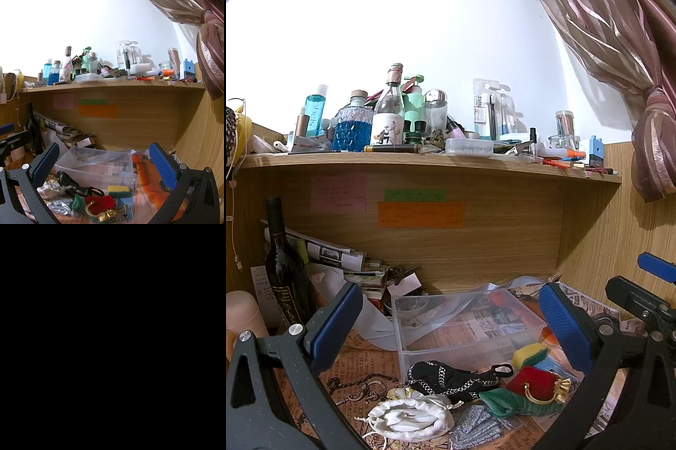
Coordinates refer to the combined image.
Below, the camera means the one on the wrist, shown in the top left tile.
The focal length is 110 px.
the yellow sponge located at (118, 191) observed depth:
24.4 centimetres.
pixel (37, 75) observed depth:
60.7 centimetres.
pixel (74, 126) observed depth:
57.1 centimetres.
